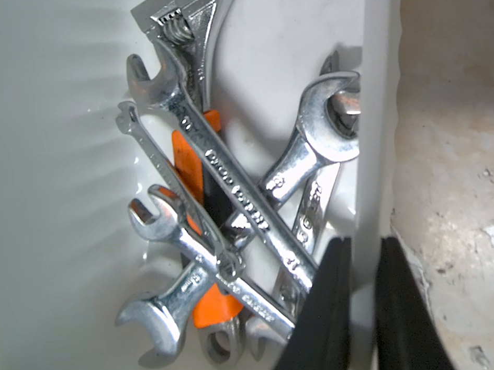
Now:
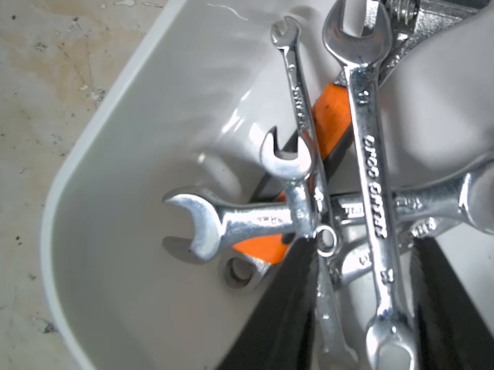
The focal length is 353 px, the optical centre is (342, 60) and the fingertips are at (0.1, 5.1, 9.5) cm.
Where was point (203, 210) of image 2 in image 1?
[144, 311]
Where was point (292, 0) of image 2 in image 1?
[116, 87]
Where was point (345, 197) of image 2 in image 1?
[229, 216]
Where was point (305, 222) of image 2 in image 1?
[210, 262]
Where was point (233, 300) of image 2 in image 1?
out of view
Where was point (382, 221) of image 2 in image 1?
[260, 215]
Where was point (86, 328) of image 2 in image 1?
out of view
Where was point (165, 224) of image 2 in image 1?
[135, 344]
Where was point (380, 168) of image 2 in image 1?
[233, 171]
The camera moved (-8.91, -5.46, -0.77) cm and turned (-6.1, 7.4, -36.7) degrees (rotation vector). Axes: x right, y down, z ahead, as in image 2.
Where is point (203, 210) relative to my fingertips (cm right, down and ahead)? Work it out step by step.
Same point in image 1: (144, 311)
Lens distortion: small
Without the rotation = (144, 311) rotated by (6.1, -7.4, 36.7) degrees = (-18, 97)
Shift in x = -18 − 203 = -221 px
Pixels from centre = -18 − 342 = -360 px
Depth = (focal length × move right − pixels from centre × move ahead) / shift = (353 × (-8.91) − (-360) × (-0.77)) / (-221) = (-3145.23 − 277.2) / (-221) = -3422.43 / (-221) = 15.5 cm
Right of the camera ≈ -6.1 cm
Down from the camera ≈ 6.2 cm
Offset = (right, down, depth) − fingertips = (-6.1, 6.2, 15.5) − (0.1, 5.1, 9.5) = (-6.2, 1.1, 6.0) cm
Would the fingertips close on that exact spot? no
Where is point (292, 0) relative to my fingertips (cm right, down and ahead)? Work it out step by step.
Same point in image 1: (116, 87)
Lens distortion: small
Without the rotation = (116, 87) rotated by (6.1, -7.4, 36.7) degrees = (88, -120)
Shift in x = 88 − 292 = -204 px
Pixels from centre = 88 − 342 = -254 px
Depth = (focal length × move right − pixels from centre × move ahead) / shift = (353 × (-8.91) − (-254) × (-0.77)) / (-204) = (-3145.23 − 195.58) / (-204) = -3340.81 / (-204) = 16.4 cm
Right of the camera ≈ -2.4 cm
Down from the camera ≈ -2.6 cm
Offset = (right, down, depth) − fingertips = (-2.4, -2.6, 16.4) − (0.1, 5.1, 9.5) = (-2.5, -7.7, 6.9) cm
Would the fingertips close on that exact spot? no
